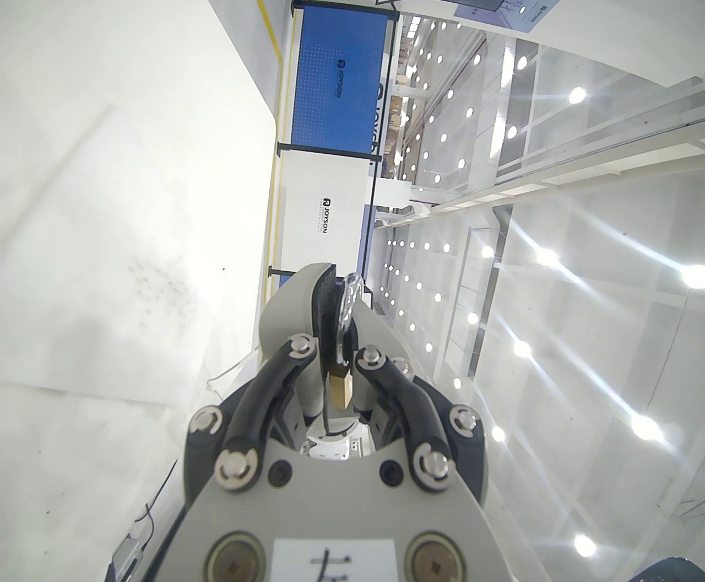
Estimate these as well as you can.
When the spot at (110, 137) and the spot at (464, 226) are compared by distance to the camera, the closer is the spot at (110, 137).
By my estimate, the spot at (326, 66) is 265 cm from the camera.
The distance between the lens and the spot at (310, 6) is 251 cm.
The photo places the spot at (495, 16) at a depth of 226 cm.
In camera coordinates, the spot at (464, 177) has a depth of 709 cm.
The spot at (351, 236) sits 308 cm from the camera.
